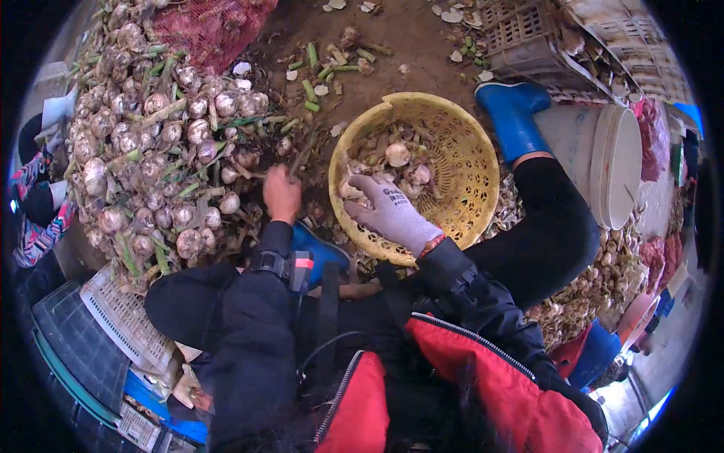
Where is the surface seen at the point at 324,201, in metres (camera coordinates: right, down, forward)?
(-0.091, -0.042, 0.577)

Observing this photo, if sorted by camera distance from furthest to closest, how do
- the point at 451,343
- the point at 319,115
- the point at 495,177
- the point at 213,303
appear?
the point at 319,115, the point at 495,177, the point at 213,303, the point at 451,343

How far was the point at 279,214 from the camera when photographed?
0.398 metres

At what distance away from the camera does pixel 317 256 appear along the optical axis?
1.549 ft

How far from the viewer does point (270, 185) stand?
40.6 cm

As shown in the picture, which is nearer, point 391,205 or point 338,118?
point 391,205

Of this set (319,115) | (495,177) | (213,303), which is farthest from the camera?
(319,115)

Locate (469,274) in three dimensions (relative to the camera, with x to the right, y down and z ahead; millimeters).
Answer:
(140, 71, 267)

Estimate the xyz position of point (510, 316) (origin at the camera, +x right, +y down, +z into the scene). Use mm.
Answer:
(196, 128, 237)

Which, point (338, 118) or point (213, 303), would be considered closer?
point (213, 303)

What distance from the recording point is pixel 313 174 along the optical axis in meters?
0.551

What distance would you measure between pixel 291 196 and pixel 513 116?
1.671 ft

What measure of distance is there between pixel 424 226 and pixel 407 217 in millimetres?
25

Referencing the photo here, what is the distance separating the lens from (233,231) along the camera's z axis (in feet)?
1.691

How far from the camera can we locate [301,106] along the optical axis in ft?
1.581

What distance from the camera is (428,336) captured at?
0.205 metres

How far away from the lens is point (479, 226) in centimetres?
43.5

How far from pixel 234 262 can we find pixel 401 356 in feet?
1.639

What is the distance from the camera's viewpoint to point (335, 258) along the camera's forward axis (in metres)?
0.506

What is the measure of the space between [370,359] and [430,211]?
16.54 inches

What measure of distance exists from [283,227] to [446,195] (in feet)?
1.258

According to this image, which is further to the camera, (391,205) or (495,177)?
(495,177)

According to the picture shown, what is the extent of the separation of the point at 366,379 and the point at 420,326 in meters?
0.083
